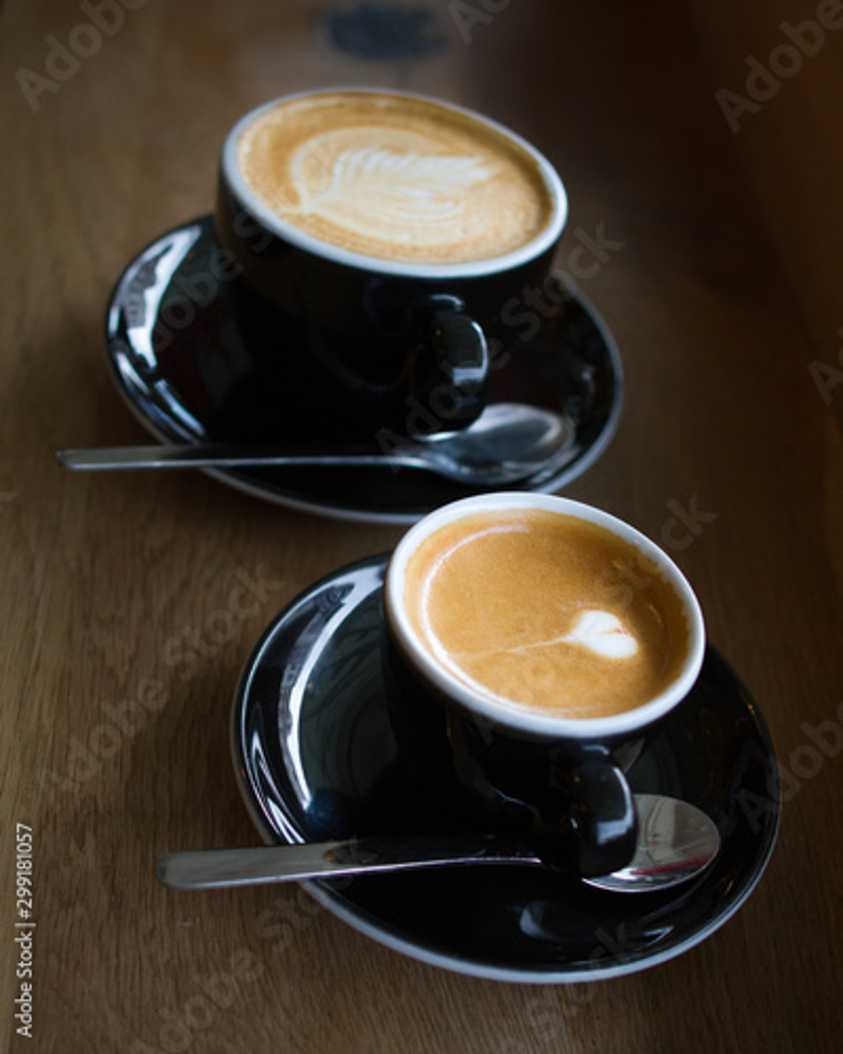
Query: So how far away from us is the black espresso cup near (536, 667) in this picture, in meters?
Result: Approx. 0.346 m.
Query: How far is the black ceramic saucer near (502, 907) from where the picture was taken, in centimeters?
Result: Approx. 33.9 cm.
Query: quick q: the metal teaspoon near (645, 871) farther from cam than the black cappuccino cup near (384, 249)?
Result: No.
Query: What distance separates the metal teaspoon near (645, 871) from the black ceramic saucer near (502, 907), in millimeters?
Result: Approx. 32 mm.
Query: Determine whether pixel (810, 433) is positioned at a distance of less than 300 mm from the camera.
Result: No.
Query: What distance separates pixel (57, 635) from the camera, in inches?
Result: Approx. 15.5 in.
